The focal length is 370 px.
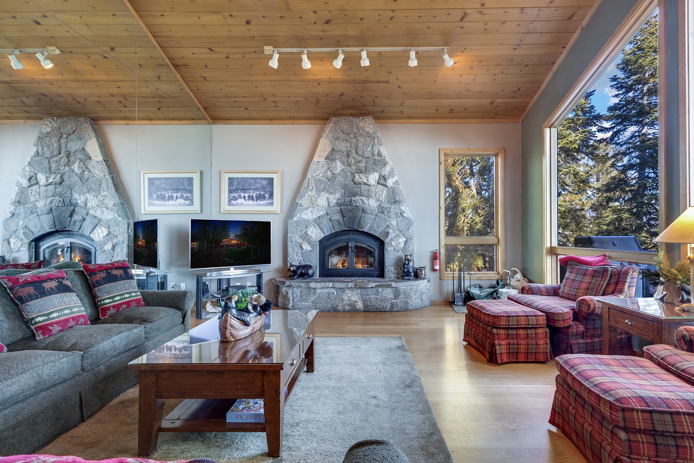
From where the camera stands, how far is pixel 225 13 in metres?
3.89

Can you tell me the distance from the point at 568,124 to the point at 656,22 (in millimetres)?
1469

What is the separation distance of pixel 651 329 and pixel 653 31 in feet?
8.38

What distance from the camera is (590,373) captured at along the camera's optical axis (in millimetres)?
1788

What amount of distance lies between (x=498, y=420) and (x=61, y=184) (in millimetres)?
3617

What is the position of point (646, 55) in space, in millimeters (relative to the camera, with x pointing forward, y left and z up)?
(3195, -2574, 1511)

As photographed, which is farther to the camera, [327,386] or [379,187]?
[379,187]

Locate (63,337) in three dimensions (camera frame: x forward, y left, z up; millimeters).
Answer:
(2266, 1729, -643)

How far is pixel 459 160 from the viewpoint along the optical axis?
224 inches

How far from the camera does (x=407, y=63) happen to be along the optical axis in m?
4.51

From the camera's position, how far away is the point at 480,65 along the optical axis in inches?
181

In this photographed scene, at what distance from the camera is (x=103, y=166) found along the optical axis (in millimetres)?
3596

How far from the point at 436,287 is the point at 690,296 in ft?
11.1

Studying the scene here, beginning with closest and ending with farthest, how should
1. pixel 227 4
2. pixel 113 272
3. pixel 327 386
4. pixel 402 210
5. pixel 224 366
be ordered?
pixel 224 366
pixel 327 386
pixel 113 272
pixel 227 4
pixel 402 210

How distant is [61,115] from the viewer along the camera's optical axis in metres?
3.05

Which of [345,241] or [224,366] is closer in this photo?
[224,366]

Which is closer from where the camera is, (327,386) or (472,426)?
(472,426)

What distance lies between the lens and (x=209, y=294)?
16.3 feet

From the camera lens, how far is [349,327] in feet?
13.9

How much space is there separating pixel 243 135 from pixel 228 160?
1.45ft

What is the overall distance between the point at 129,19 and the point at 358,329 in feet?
13.3

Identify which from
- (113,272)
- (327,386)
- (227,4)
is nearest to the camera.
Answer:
(327,386)

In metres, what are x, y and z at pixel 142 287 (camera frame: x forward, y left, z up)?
(4.21, 2.32, -0.63)
